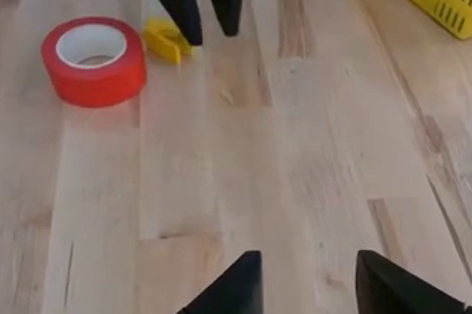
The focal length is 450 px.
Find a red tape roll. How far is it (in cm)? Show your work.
Position in the image: (97, 38)
Edge pixels: (50, 76), (141, 46)
Size in the image = sqrt((141 - 50)^2 + (76 - 46)^2) = 96 px
True size ≈ 5.8 cm
Distance = focal length * true size / size in the image = 450 * 5.8 / 96 = 27.2 cm
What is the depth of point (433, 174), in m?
0.281
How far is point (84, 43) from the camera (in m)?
0.290
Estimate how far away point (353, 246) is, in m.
0.248
